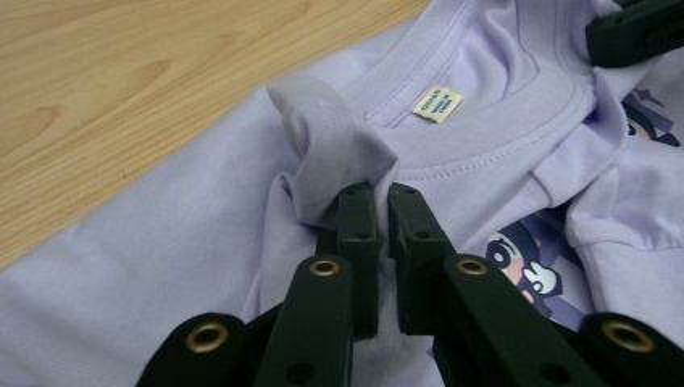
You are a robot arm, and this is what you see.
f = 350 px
Input: Please report how much more distance separates the camera from the ribbed neckband at pixel (492, 137) than from the spot at (304, 221). Tell me briefly.
Output: 2.8 centimeters farther.
Input: What's the camera-distance offset of the neck label at pixel (437, 104) beyond the spot at (300, 303)? Tell me briefly.
Output: By about 9.0 centimeters.
Input: Checking: how far is the spot at (405, 97) from my camera right now? Tell me briefly.
Output: Somewhere near 15.0 centimeters.
